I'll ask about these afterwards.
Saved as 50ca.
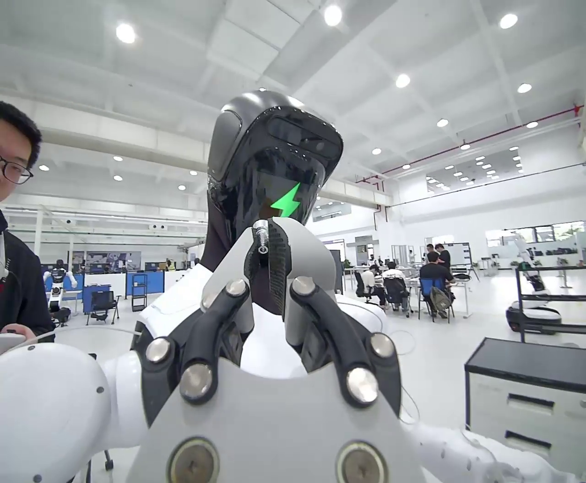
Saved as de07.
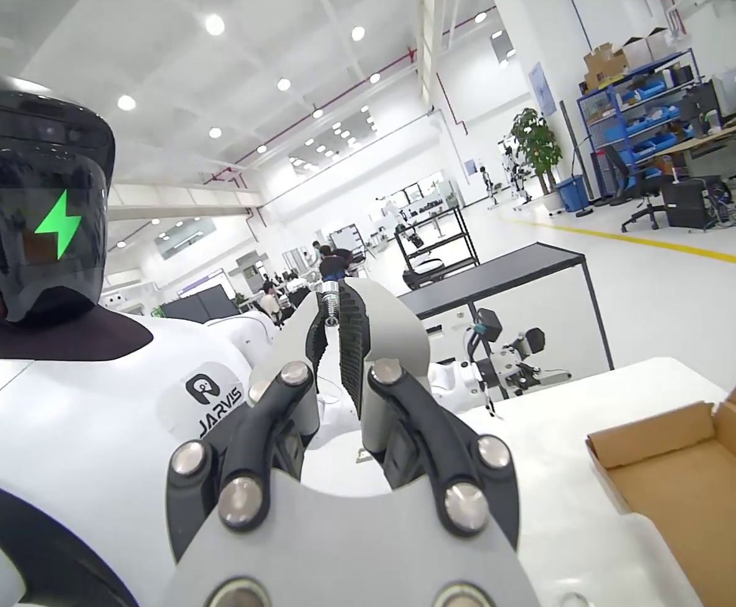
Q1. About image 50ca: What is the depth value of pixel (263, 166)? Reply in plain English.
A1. The z-distance from the camera to pixel (263, 166) is 26.4 centimetres.

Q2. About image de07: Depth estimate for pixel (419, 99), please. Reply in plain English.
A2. Pixel (419, 99) has a depth from the camera of 618.1 centimetres.

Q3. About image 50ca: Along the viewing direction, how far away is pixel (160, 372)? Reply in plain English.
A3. Pixel (160, 372) sits 6.3 centimetres from the camera.

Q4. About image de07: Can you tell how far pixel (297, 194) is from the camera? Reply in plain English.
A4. Measured from the camera, pixel (297, 194) is 663.0 centimetres away.

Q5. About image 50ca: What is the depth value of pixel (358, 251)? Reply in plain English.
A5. From where the picture was taken, pixel (358, 251) is about 653.0 centimetres away.

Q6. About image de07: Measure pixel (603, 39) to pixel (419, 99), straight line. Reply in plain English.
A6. A string stretched from pixel (603, 39) to pixel (419, 99) would measure 347.0 centimetres.

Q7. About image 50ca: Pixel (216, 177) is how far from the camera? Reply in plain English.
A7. The depth of pixel (216, 177) is 29.9 centimetres.

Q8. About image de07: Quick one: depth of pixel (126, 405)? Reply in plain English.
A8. The distance from the camera to pixel (126, 405) comes out to 25.2 centimetres.

